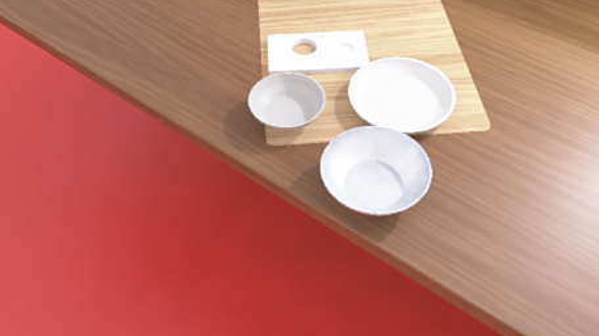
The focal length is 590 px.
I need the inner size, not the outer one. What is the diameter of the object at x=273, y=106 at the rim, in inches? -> 4.5
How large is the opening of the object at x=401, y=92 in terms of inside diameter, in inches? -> 6.3
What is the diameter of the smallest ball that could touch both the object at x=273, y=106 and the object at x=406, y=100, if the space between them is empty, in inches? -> 1.6
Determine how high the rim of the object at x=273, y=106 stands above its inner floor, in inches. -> 1.2
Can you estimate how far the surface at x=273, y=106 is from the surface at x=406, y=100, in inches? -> 8.4
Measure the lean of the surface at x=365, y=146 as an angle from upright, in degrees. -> 46
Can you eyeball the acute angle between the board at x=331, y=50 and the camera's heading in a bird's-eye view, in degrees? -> 88
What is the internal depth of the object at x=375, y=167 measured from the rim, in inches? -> 1.5
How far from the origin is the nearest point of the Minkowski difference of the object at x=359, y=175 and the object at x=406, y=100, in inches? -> 1.0
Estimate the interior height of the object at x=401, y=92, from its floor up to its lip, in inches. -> 0.8
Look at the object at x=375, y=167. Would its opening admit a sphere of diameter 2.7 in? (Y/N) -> Y
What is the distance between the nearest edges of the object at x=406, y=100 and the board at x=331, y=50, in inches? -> 0.3
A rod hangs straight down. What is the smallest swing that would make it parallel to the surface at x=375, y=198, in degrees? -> 90
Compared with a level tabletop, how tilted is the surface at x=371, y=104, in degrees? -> 1
